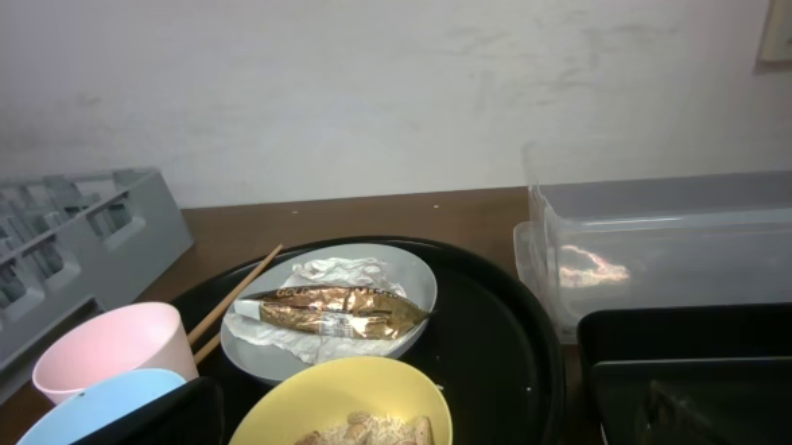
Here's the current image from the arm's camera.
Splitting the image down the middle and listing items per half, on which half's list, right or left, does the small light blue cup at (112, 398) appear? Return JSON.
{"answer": "left"}
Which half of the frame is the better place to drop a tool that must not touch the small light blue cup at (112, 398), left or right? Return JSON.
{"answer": "right"}
